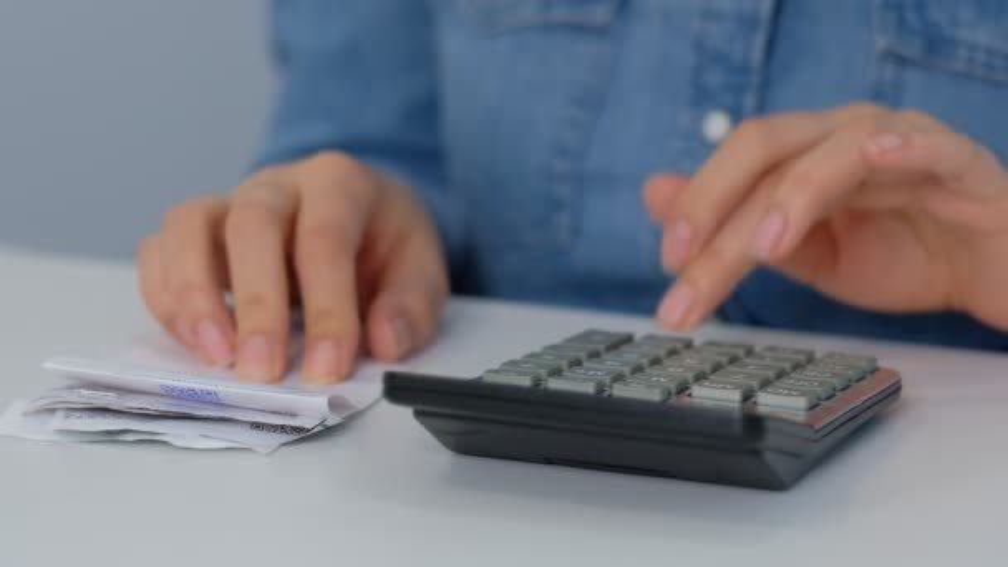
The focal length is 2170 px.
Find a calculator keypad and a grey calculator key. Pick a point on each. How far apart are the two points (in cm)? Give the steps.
Calculator keypad: at (687, 370), depth ≈ 60.8 cm
Grey calculator key: at (599, 339), depth ≈ 65.6 cm
Offset in the image plane ≈ 2.4 cm
Depth offset = 65.6 - 60.8 = 4.8 cm
Total distance = √(offset in the image plane² + depth offset²) = √(2.4² + 4.8²) = 5.4 cm
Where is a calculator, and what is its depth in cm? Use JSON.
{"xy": [659, 405], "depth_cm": 54.1}
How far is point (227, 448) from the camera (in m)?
0.61
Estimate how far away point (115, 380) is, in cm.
62.3
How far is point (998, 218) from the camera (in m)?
0.70
